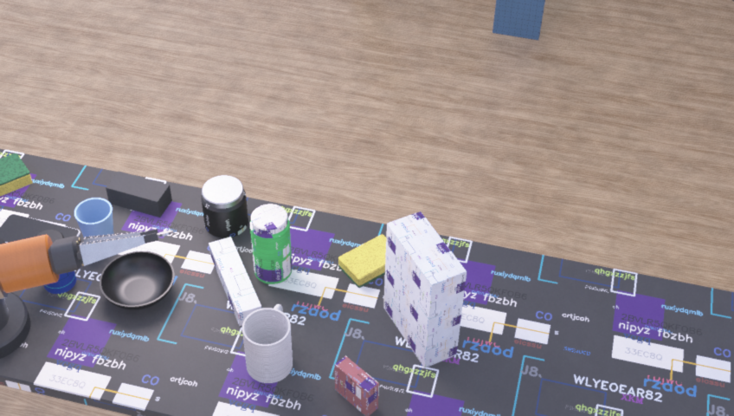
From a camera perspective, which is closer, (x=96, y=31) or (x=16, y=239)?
(x=16, y=239)

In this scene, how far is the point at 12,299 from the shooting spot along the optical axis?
1890 mm

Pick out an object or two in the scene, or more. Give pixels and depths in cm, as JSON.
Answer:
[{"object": "jar", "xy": [271, 243], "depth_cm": 188.4}, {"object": "block", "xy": [138, 194], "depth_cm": 206.8}]

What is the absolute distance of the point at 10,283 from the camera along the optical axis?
1505mm

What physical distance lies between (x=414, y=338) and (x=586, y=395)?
1.016 feet

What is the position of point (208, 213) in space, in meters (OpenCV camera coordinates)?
(-0.303, 0.011, 2.009)

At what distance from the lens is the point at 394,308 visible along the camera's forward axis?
1.881m

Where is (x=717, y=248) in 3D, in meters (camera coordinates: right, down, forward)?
(1.031, 0.119, 3.103)

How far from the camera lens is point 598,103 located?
3567 mm

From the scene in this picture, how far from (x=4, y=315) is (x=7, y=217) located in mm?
308

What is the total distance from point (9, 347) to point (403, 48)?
7.325 ft

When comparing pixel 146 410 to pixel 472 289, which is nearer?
pixel 146 410

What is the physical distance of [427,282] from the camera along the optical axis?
1695 millimetres

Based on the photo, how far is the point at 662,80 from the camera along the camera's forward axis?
3.662m

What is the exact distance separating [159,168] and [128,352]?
1.523 metres

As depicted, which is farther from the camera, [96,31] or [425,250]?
[96,31]

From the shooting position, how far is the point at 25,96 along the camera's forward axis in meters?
3.551

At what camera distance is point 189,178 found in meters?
3.280
